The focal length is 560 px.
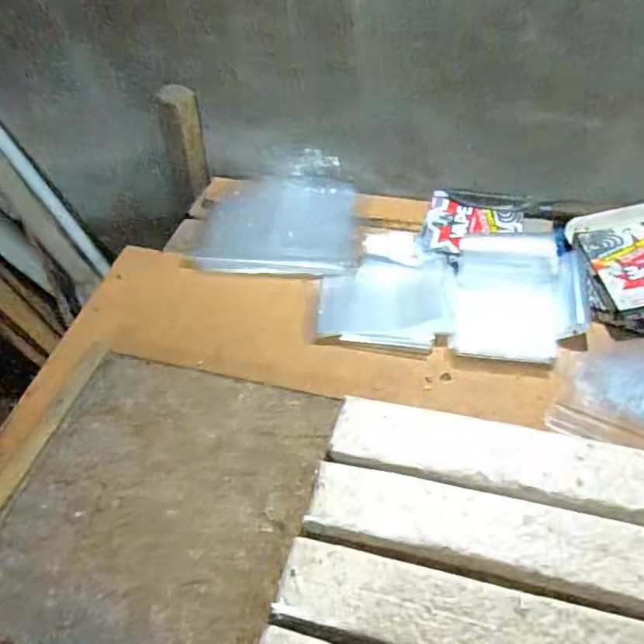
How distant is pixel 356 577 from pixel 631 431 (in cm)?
34.7

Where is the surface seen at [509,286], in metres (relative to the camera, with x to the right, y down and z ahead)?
(0.243, -0.046, 0.732)

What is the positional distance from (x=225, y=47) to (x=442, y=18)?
12.15 inches

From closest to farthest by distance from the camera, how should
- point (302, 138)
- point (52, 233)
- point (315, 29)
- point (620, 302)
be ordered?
point (620, 302) < point (315, 29) < point (302, 138) < point (52, 233)

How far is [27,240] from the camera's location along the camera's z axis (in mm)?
1293

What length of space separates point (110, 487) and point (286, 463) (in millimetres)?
193

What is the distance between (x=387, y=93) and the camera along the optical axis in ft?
2.58

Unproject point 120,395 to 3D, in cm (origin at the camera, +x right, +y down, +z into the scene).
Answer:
(-24.7, 9.0, 69.2)

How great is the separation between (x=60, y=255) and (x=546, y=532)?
3.680ft

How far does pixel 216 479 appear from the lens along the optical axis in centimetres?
61.7

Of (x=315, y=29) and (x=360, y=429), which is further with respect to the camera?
(x=315, y=29)

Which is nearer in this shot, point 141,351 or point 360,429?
point 360,429

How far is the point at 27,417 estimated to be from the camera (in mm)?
689

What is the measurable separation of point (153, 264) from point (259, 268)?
0.17 m

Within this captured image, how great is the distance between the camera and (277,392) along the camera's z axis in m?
0.68

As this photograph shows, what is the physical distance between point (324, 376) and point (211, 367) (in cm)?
14.7

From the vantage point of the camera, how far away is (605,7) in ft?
2.00

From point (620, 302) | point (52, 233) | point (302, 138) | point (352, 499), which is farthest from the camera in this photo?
point (52, 233)

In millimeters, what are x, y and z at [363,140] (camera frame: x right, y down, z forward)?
(63, -277, 860)

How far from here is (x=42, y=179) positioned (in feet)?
3.79

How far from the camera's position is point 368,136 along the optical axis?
2.787ft

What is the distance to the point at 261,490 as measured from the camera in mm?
603

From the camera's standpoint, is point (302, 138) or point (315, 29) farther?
point (302, 138)
